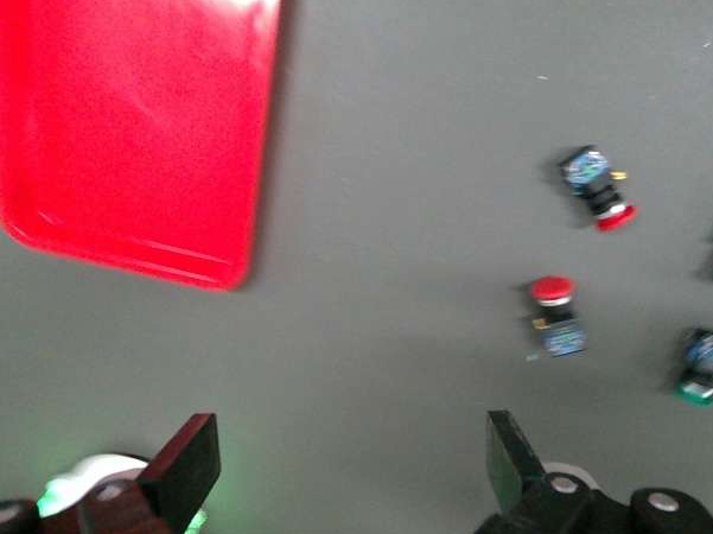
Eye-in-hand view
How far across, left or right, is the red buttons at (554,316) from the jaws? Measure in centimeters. 18.4 to the right
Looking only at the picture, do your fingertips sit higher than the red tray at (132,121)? no
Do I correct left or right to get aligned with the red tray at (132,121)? left
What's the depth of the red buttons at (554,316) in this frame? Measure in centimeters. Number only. 46.6
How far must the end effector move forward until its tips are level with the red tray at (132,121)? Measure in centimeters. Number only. 31.5
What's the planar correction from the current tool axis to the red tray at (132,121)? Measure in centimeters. 24.5 to the left, 18.4 up
